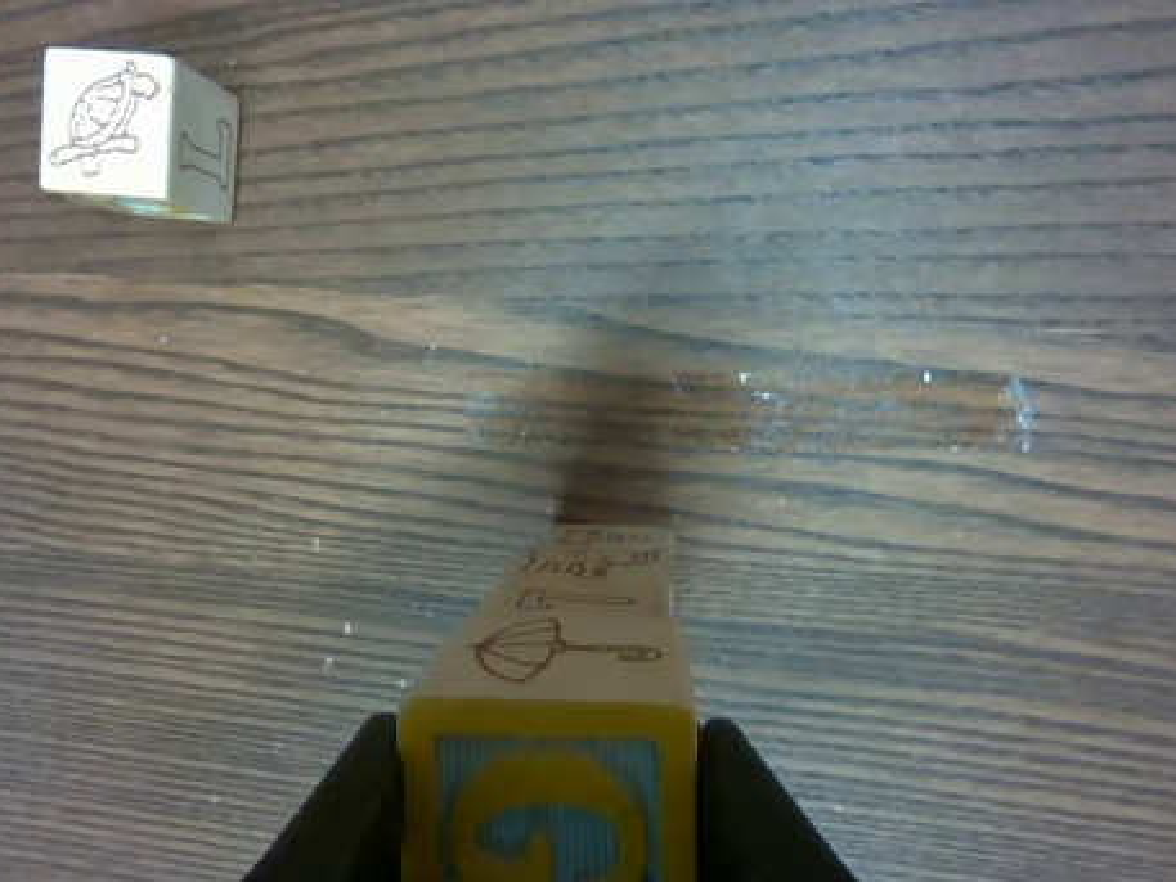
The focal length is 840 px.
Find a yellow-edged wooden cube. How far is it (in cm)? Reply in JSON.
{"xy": [549, 708], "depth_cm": 8.2}
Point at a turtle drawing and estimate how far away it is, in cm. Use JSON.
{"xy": [104, 111], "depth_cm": 17.8}
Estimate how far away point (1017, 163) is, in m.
0.185
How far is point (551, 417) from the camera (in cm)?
20.2
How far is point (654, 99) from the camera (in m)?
0.193
